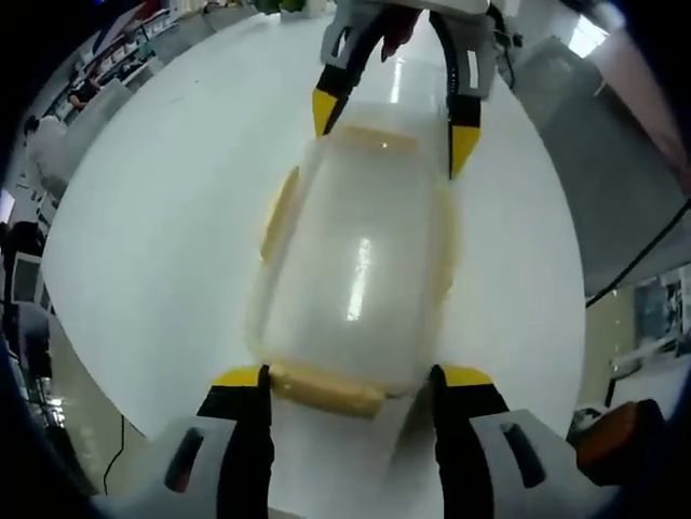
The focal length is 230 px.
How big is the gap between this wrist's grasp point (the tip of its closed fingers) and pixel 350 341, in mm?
4

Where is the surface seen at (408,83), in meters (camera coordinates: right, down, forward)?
(0.072, -0.223, 0.223)

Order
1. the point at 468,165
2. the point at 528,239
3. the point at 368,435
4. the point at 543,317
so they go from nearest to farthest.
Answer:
the point at 368,435 → the point at 543,317 → the point at 528,239 → the point at 468,165

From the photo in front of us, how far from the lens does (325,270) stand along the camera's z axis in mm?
141

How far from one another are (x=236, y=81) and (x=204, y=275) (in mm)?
316

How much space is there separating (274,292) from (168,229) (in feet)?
0.412

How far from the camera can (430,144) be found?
0.593 ft

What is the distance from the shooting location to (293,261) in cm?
14.4

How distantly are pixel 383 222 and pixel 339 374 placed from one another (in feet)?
0.331

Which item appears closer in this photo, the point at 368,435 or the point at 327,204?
the point at 368,435

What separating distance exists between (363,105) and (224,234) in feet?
0.606

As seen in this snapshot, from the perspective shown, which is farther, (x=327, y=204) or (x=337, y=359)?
(x=327, y=204)

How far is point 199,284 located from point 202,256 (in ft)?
0.071

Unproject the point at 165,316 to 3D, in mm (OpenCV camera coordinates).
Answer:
(-145, 44, 130)

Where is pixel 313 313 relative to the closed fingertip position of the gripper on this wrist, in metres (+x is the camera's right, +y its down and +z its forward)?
(-0.021, -0.018, 0.008)

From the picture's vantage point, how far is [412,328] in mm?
129

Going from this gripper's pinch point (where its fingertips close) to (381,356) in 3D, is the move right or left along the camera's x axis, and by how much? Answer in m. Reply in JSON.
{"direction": "right", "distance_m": 0.019}

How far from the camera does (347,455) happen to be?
0.102m

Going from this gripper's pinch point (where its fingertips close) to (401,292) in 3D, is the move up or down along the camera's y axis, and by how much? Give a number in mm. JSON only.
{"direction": "up", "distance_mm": 30}

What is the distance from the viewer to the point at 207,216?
0.157 m

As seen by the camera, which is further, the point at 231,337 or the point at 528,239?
the point at 528,239

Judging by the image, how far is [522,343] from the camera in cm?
12.3

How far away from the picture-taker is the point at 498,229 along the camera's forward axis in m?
0.152

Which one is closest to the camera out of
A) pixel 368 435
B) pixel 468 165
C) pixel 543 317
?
pixel 368 435

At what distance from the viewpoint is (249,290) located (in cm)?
13.8

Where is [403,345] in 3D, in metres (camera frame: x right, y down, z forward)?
(0.030, 0.051, 0.126)

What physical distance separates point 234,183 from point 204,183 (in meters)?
0.037
